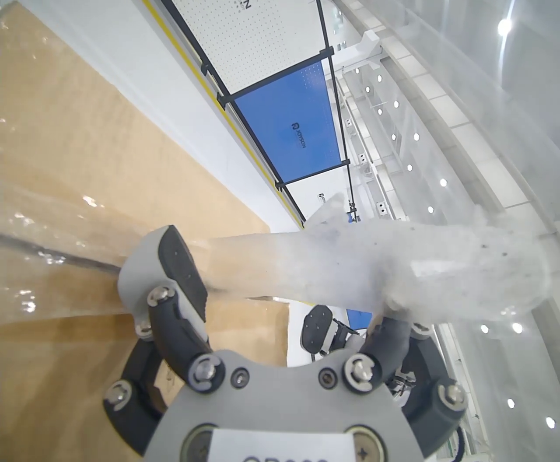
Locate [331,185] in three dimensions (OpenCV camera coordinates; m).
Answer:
(0.772, -0.761, 3.452)

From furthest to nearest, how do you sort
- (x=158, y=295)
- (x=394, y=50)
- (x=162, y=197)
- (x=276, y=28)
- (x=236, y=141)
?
(x=394, y=50) → (x=236, y=141) → (x=276, y=28) → (x=162, y=197) → (x=158, y=295)

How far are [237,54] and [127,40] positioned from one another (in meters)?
0.97

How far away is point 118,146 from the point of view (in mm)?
126

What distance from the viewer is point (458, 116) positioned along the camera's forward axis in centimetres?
525.9

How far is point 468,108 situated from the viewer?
5112 millimetres

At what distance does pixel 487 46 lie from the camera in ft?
12.68

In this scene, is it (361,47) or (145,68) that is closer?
(145,68)

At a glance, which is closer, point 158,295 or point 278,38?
point 158,295

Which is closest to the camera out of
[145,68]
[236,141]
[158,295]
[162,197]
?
[158,295]

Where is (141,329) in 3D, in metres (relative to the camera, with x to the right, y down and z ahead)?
(-0.054, 0.037, 0.076)

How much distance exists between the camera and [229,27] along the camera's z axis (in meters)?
1.62

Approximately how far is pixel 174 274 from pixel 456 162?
7.56 m

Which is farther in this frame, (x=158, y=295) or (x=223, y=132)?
(x=223, y=132)

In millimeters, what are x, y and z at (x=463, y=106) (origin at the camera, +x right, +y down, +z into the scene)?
(4754, -3360, 5216)

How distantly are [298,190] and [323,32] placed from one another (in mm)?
2049

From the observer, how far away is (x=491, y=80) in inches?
163.73

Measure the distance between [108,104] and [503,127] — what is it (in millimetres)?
7051

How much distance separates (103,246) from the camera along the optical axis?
0.338 feet

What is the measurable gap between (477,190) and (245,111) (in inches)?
247.61

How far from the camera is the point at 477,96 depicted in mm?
4704

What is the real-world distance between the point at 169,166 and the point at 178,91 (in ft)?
5.84

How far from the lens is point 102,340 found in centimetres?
9.7
